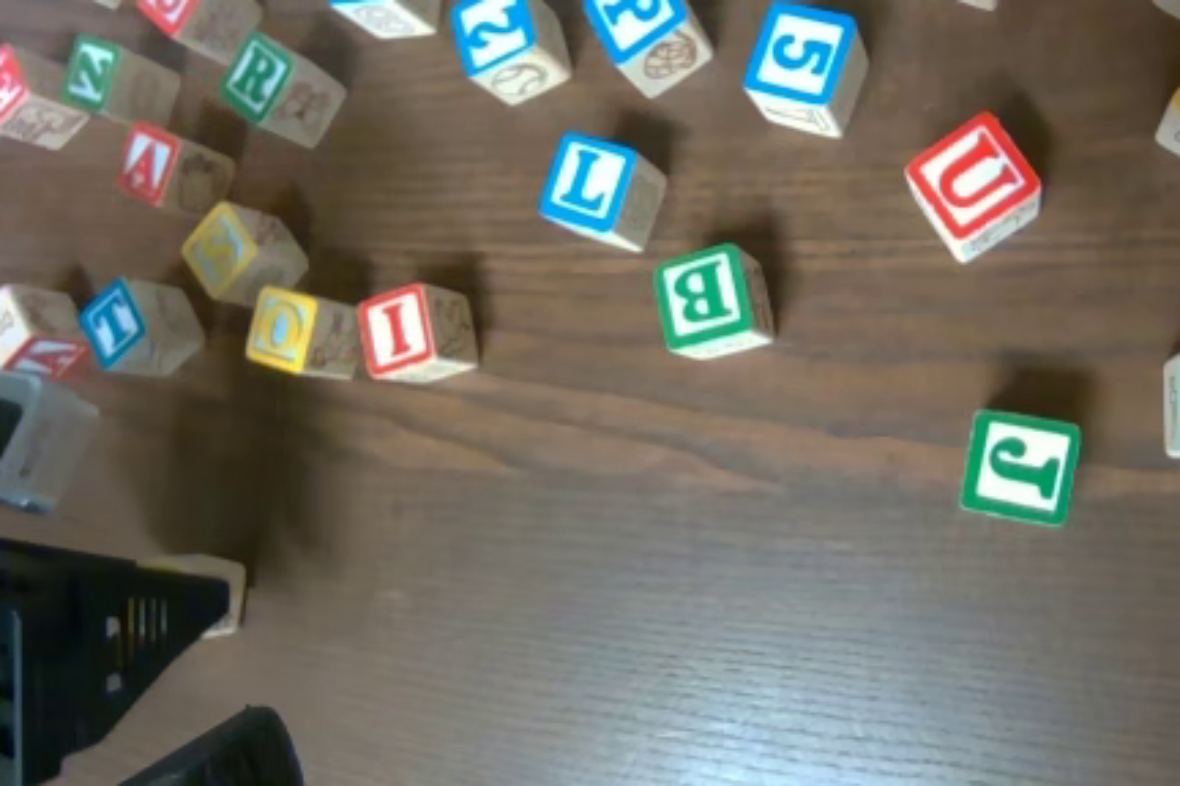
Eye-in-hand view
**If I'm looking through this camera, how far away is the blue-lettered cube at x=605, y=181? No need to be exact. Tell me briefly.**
About 12 in from the camera.

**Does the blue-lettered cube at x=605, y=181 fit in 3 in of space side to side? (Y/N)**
Y

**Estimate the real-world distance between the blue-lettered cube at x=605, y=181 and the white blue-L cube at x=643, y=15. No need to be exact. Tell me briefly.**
Around 2 in, point to point.

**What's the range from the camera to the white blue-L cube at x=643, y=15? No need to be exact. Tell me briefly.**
About 12 in from the camera.

